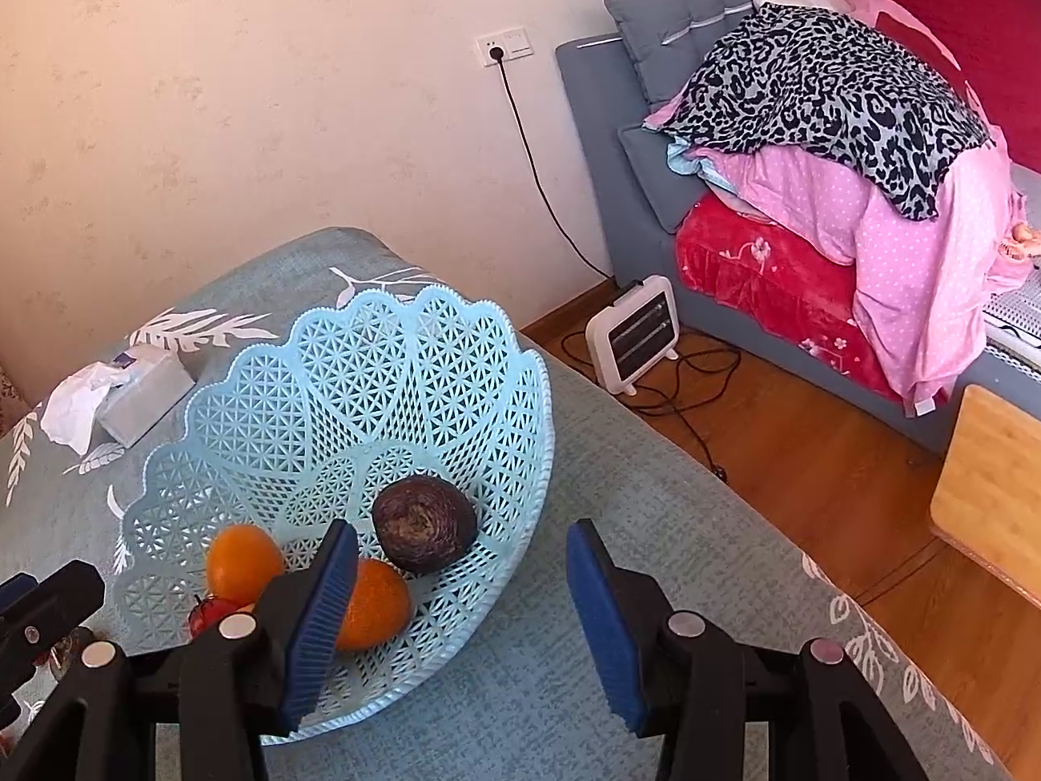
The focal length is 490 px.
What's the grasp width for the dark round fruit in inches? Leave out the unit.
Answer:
1.5
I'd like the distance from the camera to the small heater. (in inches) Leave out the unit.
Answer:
48.6
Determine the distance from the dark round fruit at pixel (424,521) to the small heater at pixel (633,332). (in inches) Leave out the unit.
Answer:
46.6
